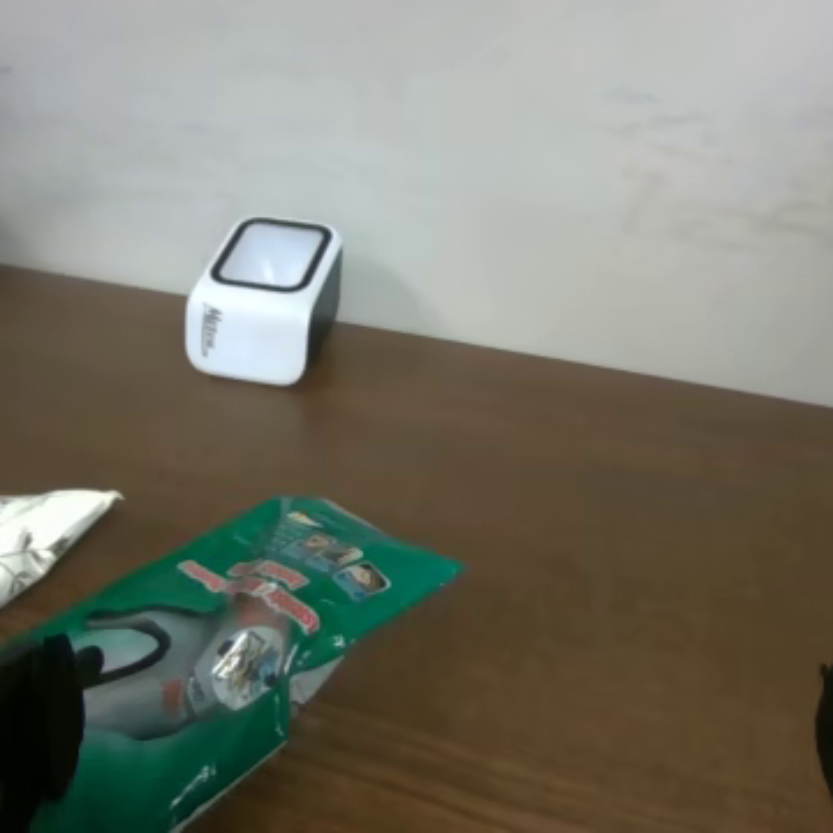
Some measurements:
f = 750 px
The camera is separated from the green packet seen at (214, 639) by 29.0 centimetres.
The lateral shift required before the jaws line up with the green packet seen at (214, 639) is 8.5 centimetres to the left.
